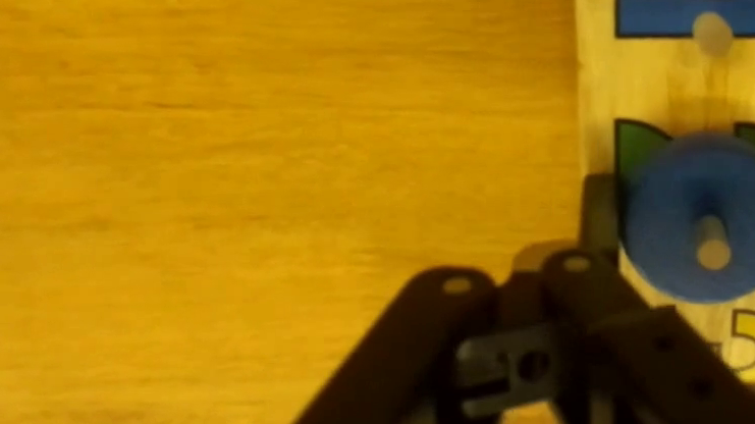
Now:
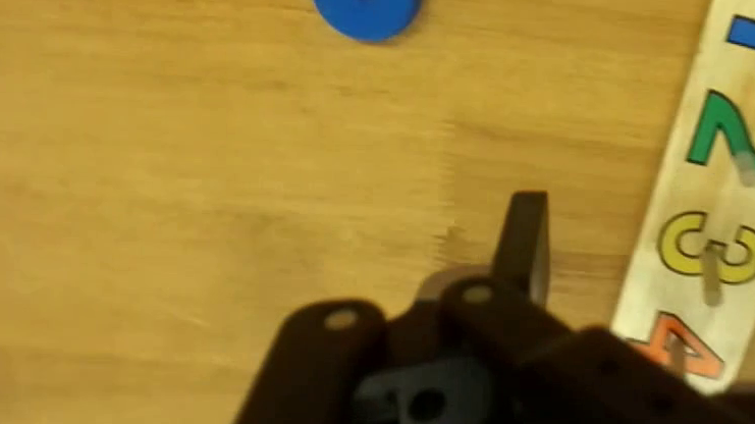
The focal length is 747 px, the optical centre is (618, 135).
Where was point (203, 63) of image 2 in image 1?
out of view
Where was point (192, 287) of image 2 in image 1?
out of view
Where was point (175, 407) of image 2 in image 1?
out of view
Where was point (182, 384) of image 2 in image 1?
out of view
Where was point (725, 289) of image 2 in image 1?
out of view
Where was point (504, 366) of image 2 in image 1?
on the gripper
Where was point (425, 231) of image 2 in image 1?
hidden
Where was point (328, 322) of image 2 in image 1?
on the gripper
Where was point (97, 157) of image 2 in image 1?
out of view
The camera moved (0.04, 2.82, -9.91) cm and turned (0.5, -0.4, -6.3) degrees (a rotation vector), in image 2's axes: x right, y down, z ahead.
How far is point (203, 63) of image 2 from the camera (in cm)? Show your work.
Same point in image 1: out of view, so can't triangulate
Depth ≈ 28.2 cm
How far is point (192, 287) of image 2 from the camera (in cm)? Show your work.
Same point in image 1: out of view, so can't triangulate
Depth ≈ 31.2 cm
